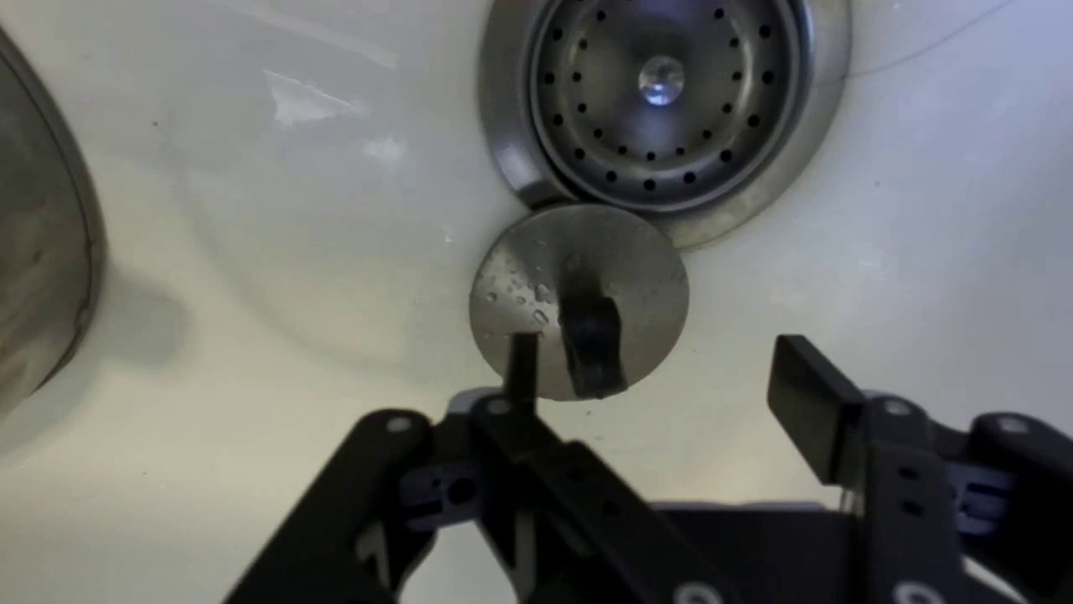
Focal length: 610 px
Roughly how long would you say the black handle is, in cm?
3

If I drew a straight line from the drain at (658,134) to the small round metal lid at (512,289), how long would it be, in cm?
7

I'd like the distance from the camera to the drain. Use cm.
19

